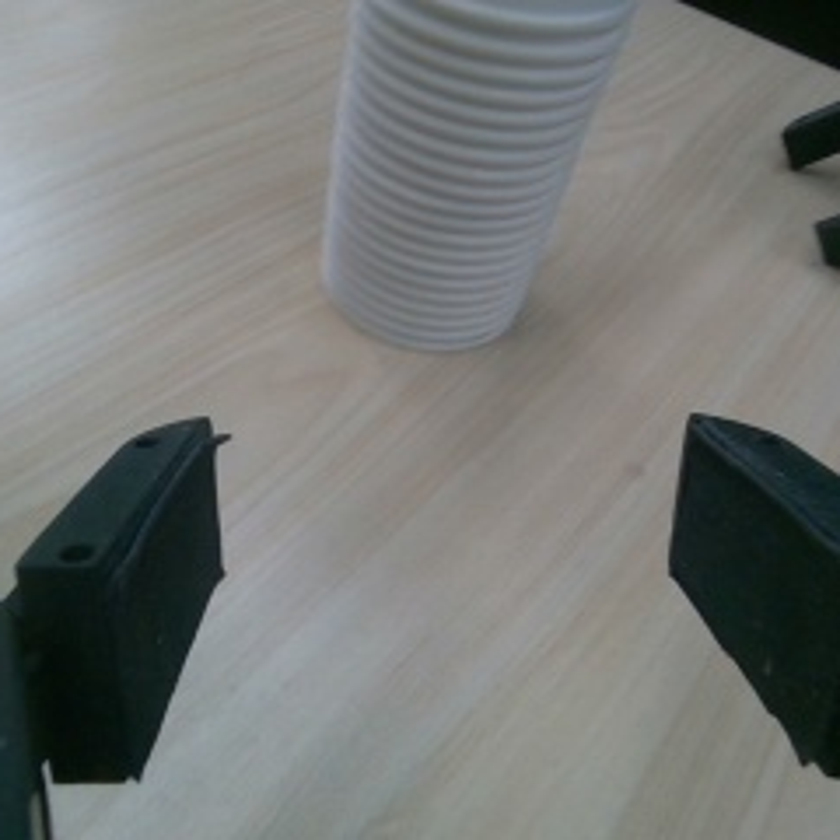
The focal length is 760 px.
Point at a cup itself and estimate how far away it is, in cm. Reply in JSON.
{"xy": [474, 75], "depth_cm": 18.1}
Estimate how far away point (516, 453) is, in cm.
22.9
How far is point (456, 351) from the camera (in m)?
0.25
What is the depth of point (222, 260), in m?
0.27
